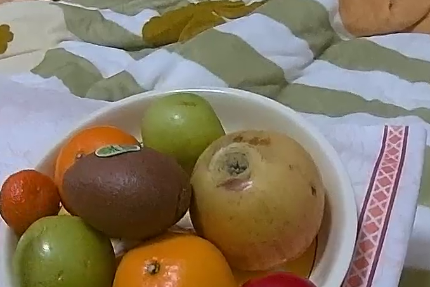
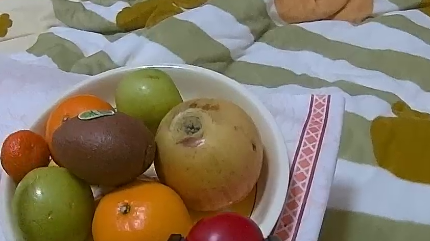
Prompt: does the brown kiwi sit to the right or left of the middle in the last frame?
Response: left

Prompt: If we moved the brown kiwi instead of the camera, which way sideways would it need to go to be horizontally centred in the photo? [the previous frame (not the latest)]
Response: right

